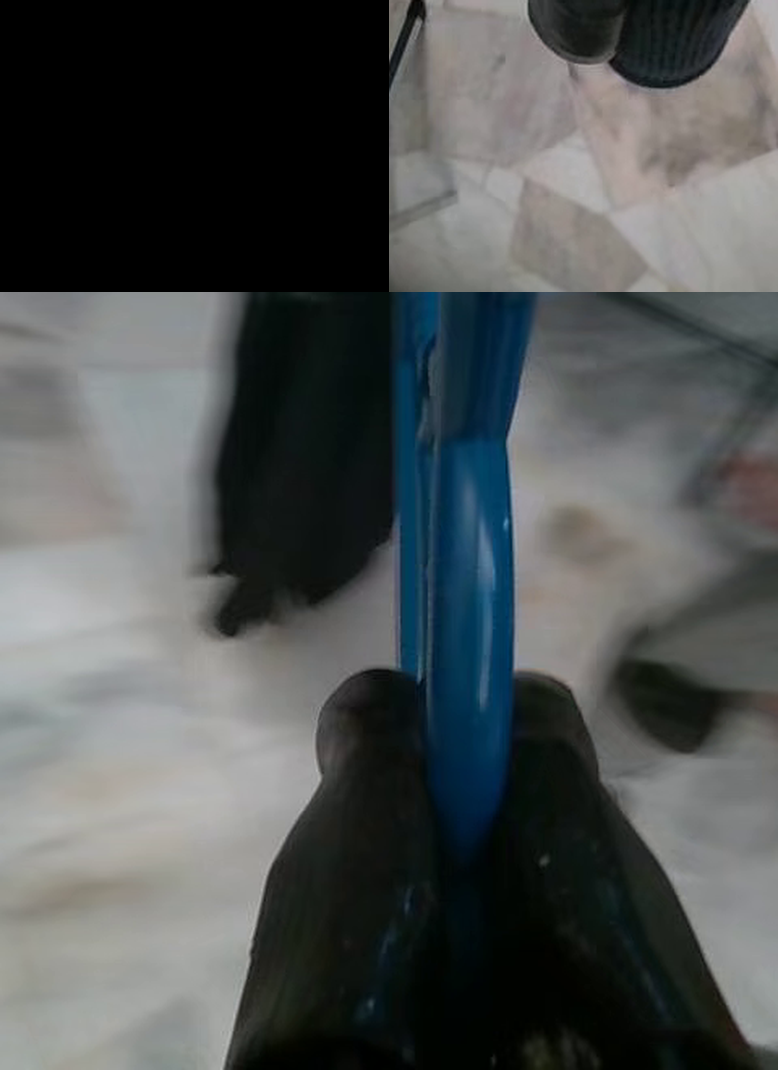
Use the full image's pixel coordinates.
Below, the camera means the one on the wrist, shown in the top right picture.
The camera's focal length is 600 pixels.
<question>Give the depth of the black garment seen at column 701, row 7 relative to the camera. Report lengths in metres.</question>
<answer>0.069 metres</answer>
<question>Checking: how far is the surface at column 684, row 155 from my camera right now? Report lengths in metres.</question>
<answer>0.960 metres</answer>
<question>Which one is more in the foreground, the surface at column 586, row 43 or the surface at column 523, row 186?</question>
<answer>the surface at column 586, row 43</answer>
